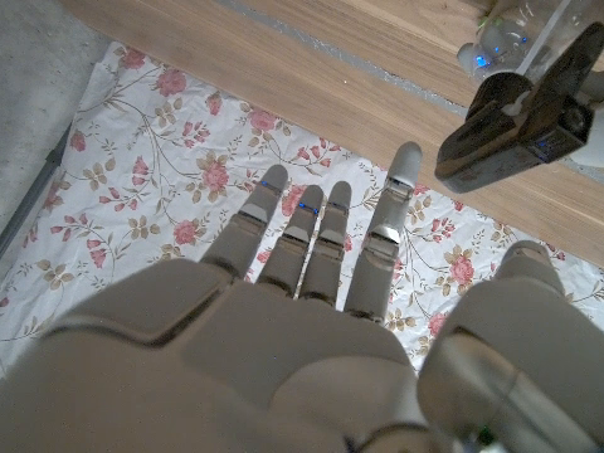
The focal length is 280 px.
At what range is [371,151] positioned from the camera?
0.570 metres

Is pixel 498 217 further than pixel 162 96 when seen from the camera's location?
No

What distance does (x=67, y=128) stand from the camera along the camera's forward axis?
67.9 centimetres

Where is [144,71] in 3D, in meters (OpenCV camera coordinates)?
(-0.326, -0.303, 0.660)

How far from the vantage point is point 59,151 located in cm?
66.6

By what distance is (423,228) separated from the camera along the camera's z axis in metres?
0.600

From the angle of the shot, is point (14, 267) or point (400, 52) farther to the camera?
point (14, 267)

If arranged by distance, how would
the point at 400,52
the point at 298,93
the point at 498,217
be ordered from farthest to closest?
the point at 498,217 > the point at 298,93 > the point at 400,52

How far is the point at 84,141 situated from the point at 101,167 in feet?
0.187

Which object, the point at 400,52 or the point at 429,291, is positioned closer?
the point at 400,52

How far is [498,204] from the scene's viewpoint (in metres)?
0.516

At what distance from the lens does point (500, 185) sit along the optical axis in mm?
452

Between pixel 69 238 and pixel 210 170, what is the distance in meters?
0.305

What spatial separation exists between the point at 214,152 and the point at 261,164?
0.334 ft

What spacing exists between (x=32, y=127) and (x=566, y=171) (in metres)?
0.955

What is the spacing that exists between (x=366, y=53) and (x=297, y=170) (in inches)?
12.38

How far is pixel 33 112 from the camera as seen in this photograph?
0.644 metres

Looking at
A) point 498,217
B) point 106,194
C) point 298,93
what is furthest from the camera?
point 106,194

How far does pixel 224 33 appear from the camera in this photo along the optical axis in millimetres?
445

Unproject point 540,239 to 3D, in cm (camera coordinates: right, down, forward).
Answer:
(54.9, 2.8, 56.9)

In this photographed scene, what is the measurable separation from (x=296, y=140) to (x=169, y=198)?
295 mm

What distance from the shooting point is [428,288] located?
1.933ft

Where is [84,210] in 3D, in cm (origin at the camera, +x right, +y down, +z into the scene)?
(-43.4, -2.8, 64.6)
